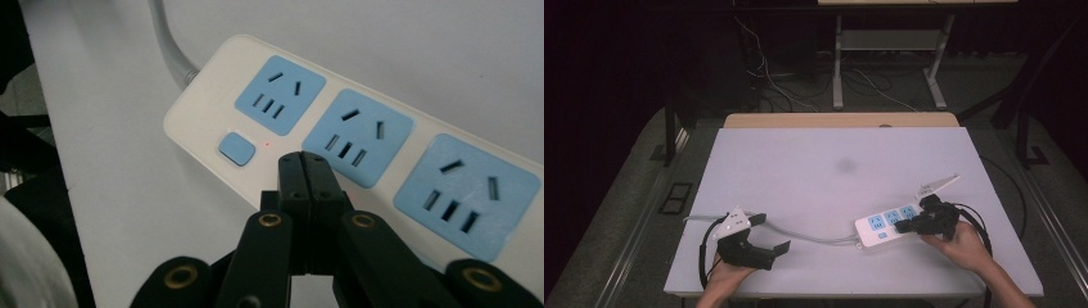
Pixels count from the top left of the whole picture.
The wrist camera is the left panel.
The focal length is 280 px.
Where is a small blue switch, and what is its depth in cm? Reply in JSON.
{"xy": [236, 149], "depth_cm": 12.9}
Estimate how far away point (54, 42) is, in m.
0.27
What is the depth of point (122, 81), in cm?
21.6
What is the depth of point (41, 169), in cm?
48.5
